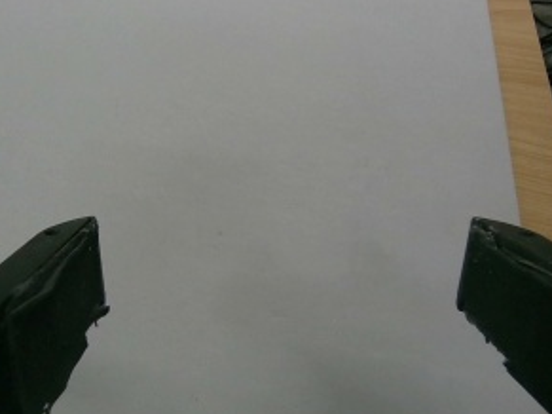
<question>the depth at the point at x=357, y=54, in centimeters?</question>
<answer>The point at x=357, y=54 sits about 22.6cm away.</answer>
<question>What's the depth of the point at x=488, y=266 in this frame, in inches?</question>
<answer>It's roughly 3.4in from the lens.</answer>
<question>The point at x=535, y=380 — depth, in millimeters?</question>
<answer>Estimated at 77mm.</answer>
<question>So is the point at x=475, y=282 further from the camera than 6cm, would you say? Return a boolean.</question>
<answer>true</answer>
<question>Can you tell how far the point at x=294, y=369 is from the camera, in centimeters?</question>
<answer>About 13.4cm from the camera.</answer>
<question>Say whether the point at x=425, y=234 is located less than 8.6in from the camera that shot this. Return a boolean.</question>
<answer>true</answer>
